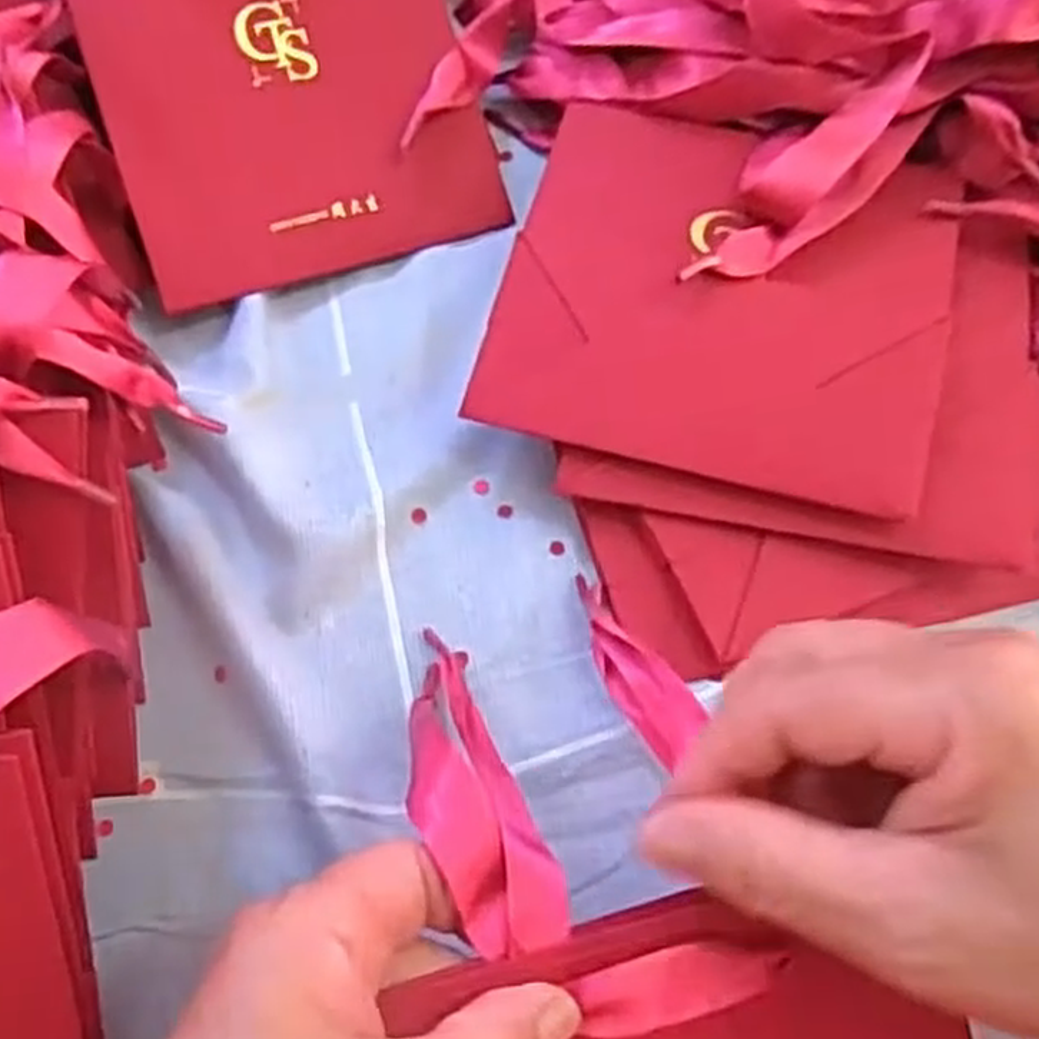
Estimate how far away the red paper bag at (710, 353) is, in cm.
34.3
